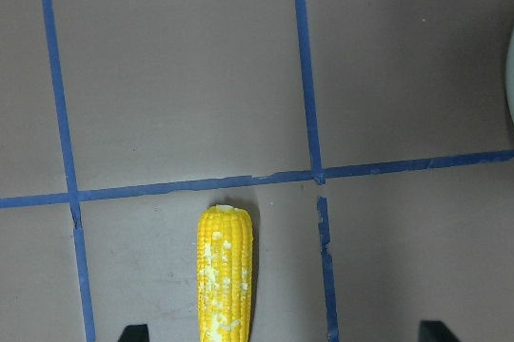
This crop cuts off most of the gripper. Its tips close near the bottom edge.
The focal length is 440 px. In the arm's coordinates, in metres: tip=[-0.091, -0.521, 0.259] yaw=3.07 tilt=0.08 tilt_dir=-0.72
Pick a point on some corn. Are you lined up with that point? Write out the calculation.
Corn: pixel (226, 225)
Where the gripper would land: (276, 218)
Offset right in the image: about -0.044 m
Offset up in the image: about 0.001 m
Image right, in the arm's axes = (cos(yaw), sin(yaw)) = (cos(3.07), sin(3.07)) = (-0.997, 0.072)
Image up, in the arm's axes = (-sin(yaw), cos(yaw)) = (-0.072, -0.997)
Move = offset right * image right + offset up * image up = -0.044 * (-0.997, 0.072) + 0.001 * (-0.072, -0.997) = (0.044, -0.004) m
New position = tip + move = (-0.091, -0.521) + (0.044, -0.004) = (-0.047, -0.525) m
Length of the move = sqrt(0.044^2 + (-0.004)^2) = 0.044 m
Lined up (within 0.02 m)? 0.044 >= 0.02, so no
